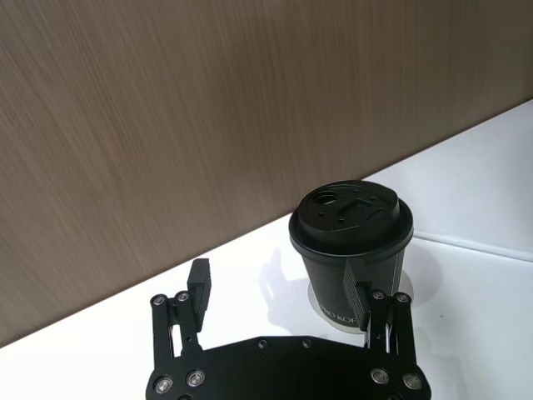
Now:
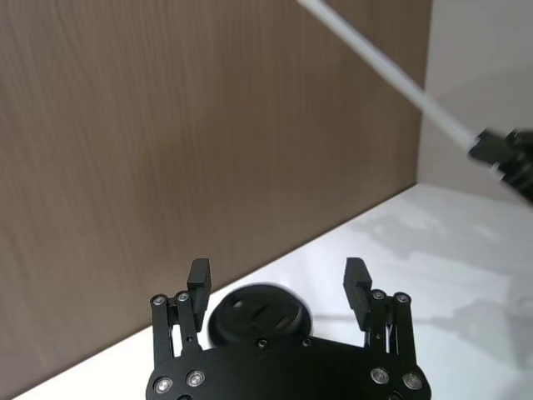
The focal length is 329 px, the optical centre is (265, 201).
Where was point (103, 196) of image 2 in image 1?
[178, 103]
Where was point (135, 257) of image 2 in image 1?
[215, 171]
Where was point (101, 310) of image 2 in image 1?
[187, 223]
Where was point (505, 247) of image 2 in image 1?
out of view
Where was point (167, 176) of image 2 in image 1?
[242, 81]
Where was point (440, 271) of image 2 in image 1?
out of view
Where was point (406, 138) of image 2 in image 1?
out of view
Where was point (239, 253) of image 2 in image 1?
[324, 171]
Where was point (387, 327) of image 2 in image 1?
on the gripper
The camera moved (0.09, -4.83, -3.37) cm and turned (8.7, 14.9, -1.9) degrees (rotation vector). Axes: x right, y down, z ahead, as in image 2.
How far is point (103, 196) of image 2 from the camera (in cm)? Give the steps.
Same point in image 1: (178, 103)
Lens distortion: small
Corrected for the turn = (178, 103) rotated by (-8.7, -14.9, 1.9) degrees = (85, 144)
Shift in y = 144 - 196 = -52 px
Pixels from centre = 144 - 201 = -57 px
Depth = (focal length * move down - pixels from centre * move ahead) / shift = (329 * (-4.83) - (-57) * (-3.37)) / (-52) = (-1589.07 - 192.09) / (-52) = -1781.16 / (-52) = 34.3 cm
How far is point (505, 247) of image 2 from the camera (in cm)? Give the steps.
Same point in image 1: out of view, so can't triangulate
Depth: about 52.6 cm
